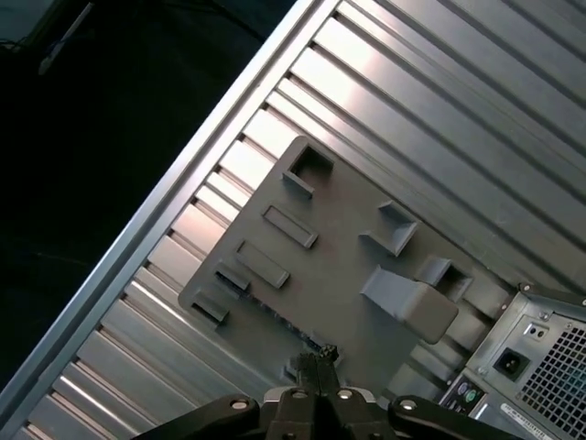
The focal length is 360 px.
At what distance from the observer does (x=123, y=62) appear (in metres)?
1.19

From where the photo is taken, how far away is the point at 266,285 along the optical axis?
35.6cm

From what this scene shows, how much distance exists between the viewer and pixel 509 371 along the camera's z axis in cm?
31.8

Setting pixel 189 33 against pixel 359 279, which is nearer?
pixel 359 279

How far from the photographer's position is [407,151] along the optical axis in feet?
1.21

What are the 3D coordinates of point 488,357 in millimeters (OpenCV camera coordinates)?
(191, 129, 348)

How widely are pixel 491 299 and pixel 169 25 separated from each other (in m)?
1.27

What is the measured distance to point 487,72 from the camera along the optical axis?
370mm

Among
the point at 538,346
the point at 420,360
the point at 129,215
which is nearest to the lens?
the point at 538,346

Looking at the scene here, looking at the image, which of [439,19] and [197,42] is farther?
[197,42]

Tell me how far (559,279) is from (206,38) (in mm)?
1207

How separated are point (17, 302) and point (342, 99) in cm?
129.9

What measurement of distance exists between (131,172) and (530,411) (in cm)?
118.8

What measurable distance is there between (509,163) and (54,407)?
520mm

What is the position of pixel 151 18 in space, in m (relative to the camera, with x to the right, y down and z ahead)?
(-0.468, -0.689, 1.200)

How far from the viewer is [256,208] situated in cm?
35.8

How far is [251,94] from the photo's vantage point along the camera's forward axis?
36.9cm

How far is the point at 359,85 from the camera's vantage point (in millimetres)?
370

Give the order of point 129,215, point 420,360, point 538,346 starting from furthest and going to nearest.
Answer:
1. point 129,215
2. point 420,360
3. point 538,346

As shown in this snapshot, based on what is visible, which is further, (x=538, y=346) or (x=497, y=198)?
(x=497, y=198)

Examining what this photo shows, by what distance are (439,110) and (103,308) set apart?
1.294 feet

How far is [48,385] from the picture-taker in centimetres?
35.7

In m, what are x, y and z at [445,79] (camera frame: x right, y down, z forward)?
(0.158, -0.150, 0.370)
